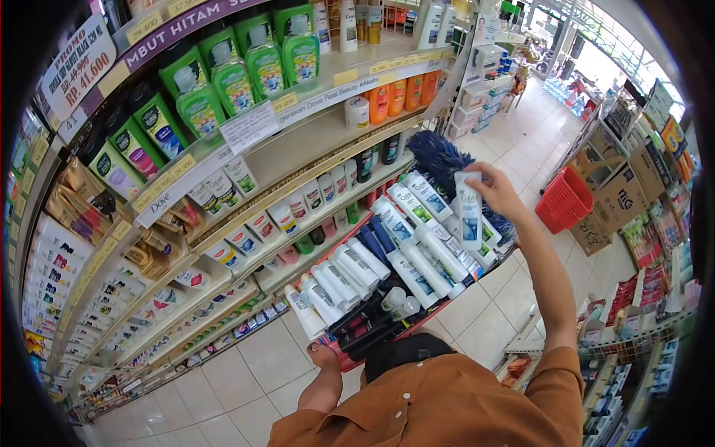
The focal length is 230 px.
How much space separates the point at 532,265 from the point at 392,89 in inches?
21.19

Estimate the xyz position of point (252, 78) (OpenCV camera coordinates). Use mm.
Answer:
(-180, -253, 303)

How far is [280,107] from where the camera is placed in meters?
0.352

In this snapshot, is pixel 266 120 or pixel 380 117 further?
pixel 380 117

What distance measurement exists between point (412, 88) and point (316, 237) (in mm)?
650

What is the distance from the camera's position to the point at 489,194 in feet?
1.180

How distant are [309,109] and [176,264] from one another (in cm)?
48.0

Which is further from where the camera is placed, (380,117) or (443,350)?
(380,117)

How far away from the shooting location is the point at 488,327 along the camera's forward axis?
45.35 inches

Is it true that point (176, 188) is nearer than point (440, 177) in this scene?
Yes

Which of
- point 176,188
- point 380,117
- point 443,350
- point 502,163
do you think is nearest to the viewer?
point 176,188

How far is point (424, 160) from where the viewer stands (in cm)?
61.7

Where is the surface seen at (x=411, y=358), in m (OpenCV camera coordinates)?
(0.116, 0.282, 0.424)

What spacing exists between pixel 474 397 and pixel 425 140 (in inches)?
23.92

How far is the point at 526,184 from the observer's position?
1.595 meters

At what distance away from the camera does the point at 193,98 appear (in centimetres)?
22.1

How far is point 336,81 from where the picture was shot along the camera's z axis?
37.8 cm

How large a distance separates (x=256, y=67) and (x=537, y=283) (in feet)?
1.993

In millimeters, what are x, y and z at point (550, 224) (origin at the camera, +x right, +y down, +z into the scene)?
(1528, -17, 1332)

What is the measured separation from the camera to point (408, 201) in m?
0.579

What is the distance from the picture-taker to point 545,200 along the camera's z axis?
4.267 feet

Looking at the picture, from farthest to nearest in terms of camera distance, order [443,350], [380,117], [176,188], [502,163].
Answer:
[502,163]
[380,117]
[443,350]
[176,188]

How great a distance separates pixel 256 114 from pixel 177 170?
0.551 feet
